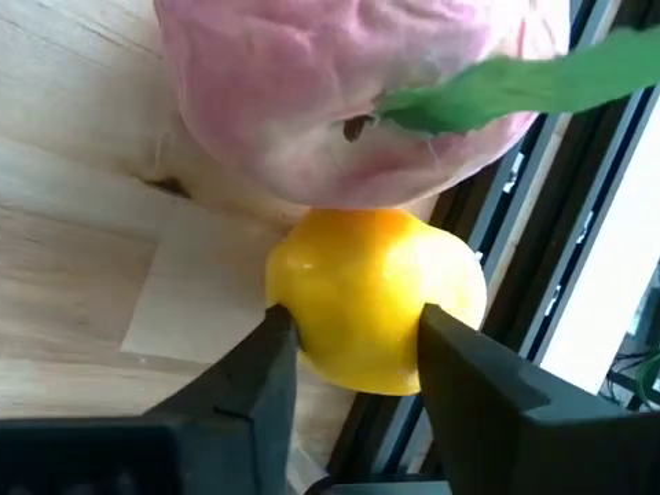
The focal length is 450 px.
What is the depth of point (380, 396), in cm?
15.6
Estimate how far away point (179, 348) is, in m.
0.126
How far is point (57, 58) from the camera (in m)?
0.094
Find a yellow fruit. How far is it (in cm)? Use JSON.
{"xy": [366, 263], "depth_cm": 9.5}
